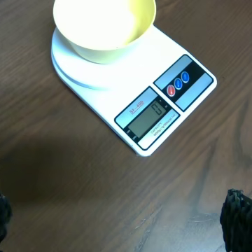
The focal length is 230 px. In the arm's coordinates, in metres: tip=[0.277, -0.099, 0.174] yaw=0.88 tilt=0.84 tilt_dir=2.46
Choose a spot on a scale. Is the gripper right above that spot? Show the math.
Scale: at (173, 98)
Where the gripper would land: (118, 214)
Gap right in the image: about 0.070 m
Gap up in the image: about 0.140 m
Image right, in the arm's axes = (cos(yaw), sin(yaw)) = (cos(0.88), sin(0.88)) = (0.637, 0.771)
Image up, in the arm's axes = (-sin(yaw), cos(yaw)) = (-0.771, 0.637)
Move = gap right * image right + gap up * image up = 0.070 * (0.637, 0.771) + 0.140 * (-0.771, 0.637) = (-0.063, 0.143) m
New position = tip + move = (0.277, -0.099) + (-0.063, 0.143) = (0.214, 0.044) m
Length of the move = sqrt((-0.063)^2 + 0.143^2) = 0.156 m
Lined up (within 0.02 m)? 0.156 >= 0.02, so no
